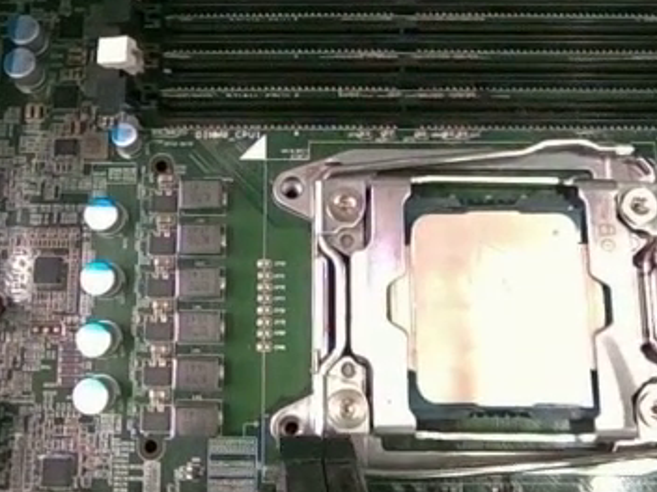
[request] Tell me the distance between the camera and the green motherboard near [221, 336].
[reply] The depth is 17.1 centimeters.
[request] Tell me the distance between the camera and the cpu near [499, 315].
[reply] The depth is 17.1 centimeters.
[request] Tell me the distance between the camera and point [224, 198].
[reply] The depth is 17.7 centimeters.
